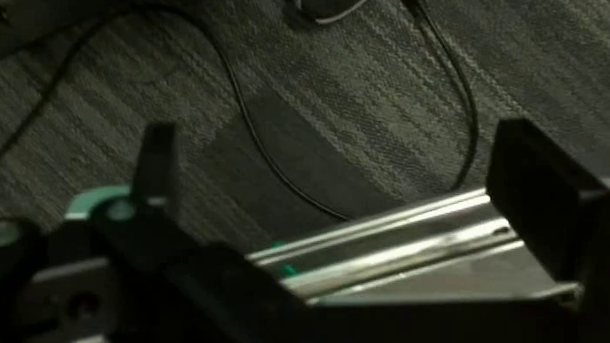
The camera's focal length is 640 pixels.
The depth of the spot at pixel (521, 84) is 1.34 m.
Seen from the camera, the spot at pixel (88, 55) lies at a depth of 1.31 m.
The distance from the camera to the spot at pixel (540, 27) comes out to 1.34 m.
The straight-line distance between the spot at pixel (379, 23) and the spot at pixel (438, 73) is 0.16 m.
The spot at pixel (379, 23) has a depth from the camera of 1.33 m.
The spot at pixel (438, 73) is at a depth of 1.34 m.
